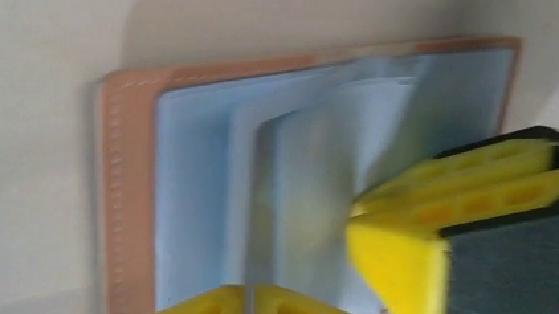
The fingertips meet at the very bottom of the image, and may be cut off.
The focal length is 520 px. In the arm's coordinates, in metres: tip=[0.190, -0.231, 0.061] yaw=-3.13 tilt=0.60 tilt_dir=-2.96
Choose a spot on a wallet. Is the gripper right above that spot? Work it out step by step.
Wallet: pixel (232, 164)
Going straight down, the gripper lands at: (150, 211)
Offset right in the picture ≈ 0.023 m
Offset up in the picture ≈ 0.007 m
Picture right, in the arm's axes = (cos(yaw), sin(yaw)) = (cos(-3.13), sin(-3.13)) = (-1.000, -0.012)
Picture up, in the arm's axes = (-sin(yaw), cos(yaw)) = (0.012, -1.000)
Move = offset right · picture right + offset up · picture up = 0.023 · (-1.000, -0.012) + 0.007 · (0.012, -1.000) = (-0.023, -0.007) m
Target = tip + move = (0.190, -0.231) + (-0.023, -0.007) = (0.167, -0.238) m
Length of the move = √((-0.023)² + (-0.007)²) = 0.024 m
Lined up (within 0.02 m)? 0.024 ≥ 0.02, so no
